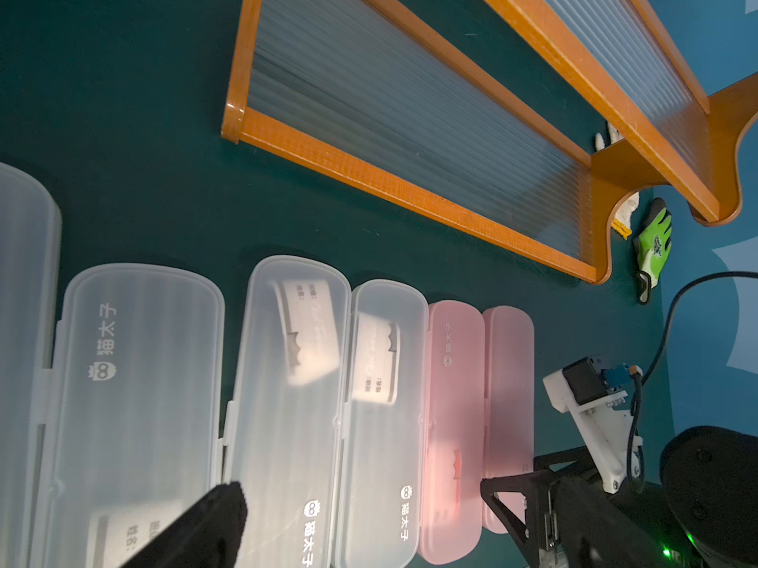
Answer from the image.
hand-cam up/down offset from the tool axis to the labelled case at (451, 500) = Down by 19.8cm
fingertips to the logo at (100, 369) along approach axis = 7.3cm
the pink pencil case at (509, 325) lateral offset from jaws = Right by 11.6cm
